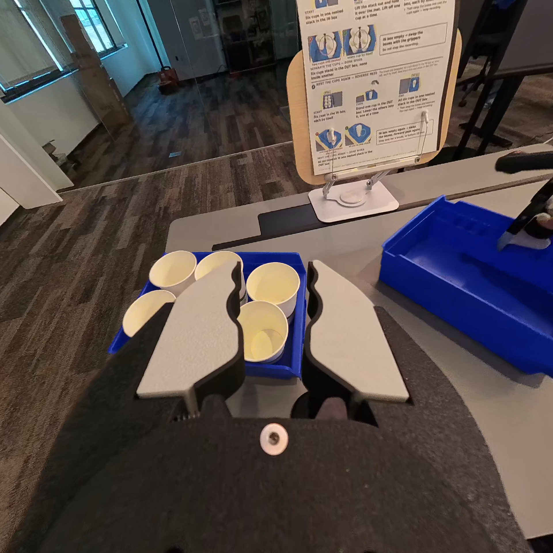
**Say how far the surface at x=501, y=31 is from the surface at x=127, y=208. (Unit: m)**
4.100

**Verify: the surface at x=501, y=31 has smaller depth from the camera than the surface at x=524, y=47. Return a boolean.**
False

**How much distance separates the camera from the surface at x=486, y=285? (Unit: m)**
0.446

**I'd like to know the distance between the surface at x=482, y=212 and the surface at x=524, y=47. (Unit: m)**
0.725

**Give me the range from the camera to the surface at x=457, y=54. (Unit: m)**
0.448

